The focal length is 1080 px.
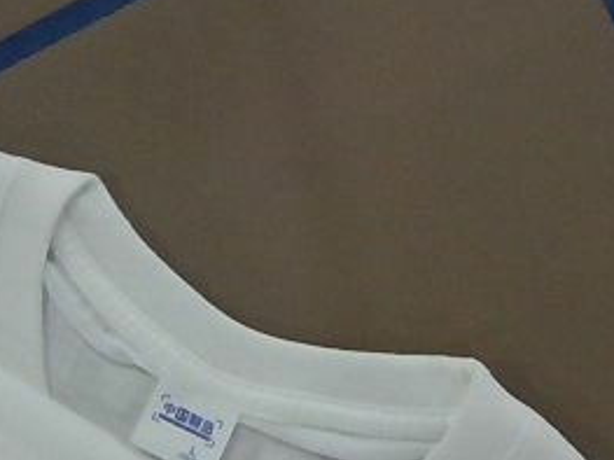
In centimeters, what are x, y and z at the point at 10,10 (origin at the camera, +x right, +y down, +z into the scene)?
(-10.2, -7.6, 36.5)

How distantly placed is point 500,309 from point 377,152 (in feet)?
0.219

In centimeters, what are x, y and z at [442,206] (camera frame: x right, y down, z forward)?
(4.6, -0.8, 36.6)

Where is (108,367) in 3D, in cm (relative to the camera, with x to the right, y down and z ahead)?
(-6.7, 4.6, 37.3)

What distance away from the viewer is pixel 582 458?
1.217 feet

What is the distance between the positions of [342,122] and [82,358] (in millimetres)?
119

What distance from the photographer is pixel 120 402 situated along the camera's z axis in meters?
0.374

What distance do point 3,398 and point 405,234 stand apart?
148 millimetres

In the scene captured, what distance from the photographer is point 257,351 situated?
0.372 m

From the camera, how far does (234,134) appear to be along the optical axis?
14.43 inches

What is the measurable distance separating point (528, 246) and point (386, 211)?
4.9cm

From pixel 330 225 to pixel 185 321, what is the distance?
0.193 ft

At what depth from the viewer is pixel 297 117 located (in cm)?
36.5

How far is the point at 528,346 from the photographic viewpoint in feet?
1.214

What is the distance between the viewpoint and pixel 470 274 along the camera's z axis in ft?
1.208

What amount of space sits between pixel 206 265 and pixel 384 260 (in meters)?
0.060

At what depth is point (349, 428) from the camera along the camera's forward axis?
0.374m

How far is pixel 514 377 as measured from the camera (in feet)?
1.218
